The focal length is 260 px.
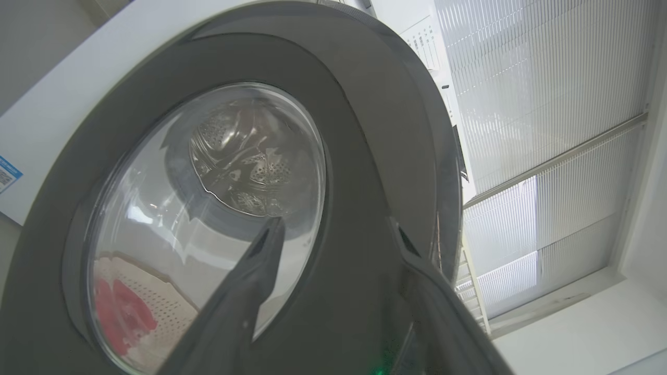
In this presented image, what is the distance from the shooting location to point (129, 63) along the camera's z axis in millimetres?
335

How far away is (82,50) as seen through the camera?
324mm

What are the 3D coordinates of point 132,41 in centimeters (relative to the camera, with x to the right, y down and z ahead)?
(-26.8, -18.5, 32.8)

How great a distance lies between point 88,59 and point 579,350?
9.855 ft

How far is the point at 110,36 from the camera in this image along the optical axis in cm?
32.4

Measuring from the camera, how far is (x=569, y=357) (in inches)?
70.68

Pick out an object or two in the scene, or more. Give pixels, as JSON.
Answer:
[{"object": "door", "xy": [365, 130]}]

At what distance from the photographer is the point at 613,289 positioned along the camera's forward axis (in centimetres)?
198.2

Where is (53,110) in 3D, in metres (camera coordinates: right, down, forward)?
(-0.407, -0.101, 0.348)

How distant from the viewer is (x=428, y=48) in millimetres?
414

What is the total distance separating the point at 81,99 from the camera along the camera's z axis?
0.346 m

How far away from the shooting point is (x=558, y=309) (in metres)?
2.022
